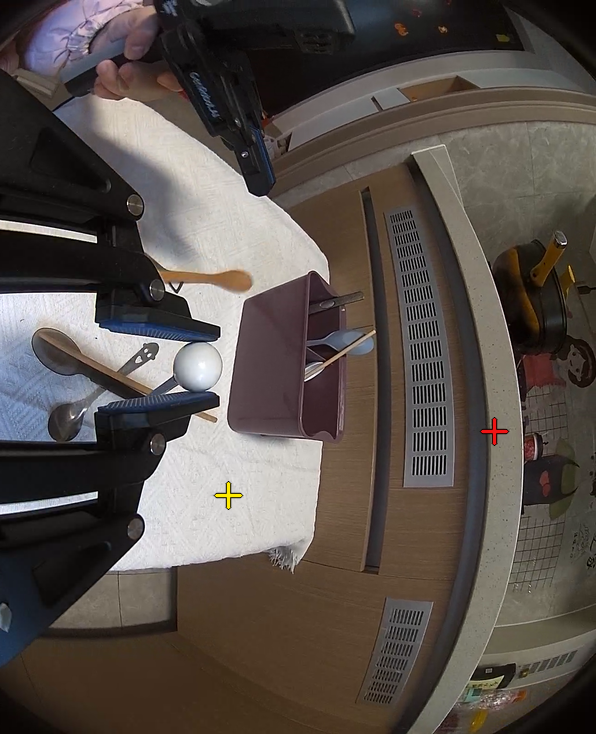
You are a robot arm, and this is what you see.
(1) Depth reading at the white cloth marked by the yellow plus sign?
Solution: around 302 mm
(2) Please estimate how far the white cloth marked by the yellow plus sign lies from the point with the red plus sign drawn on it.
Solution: around 360 mm
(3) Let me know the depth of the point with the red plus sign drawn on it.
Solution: around 303 mm
